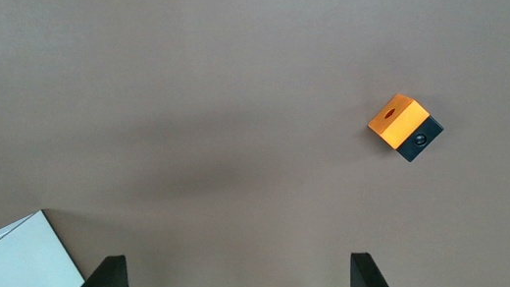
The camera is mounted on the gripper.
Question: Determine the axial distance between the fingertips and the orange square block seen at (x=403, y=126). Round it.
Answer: ~39 cm.

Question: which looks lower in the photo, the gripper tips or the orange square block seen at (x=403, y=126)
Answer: The gripper tips.

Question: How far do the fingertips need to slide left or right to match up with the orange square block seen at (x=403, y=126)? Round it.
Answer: 22 cm to the right.

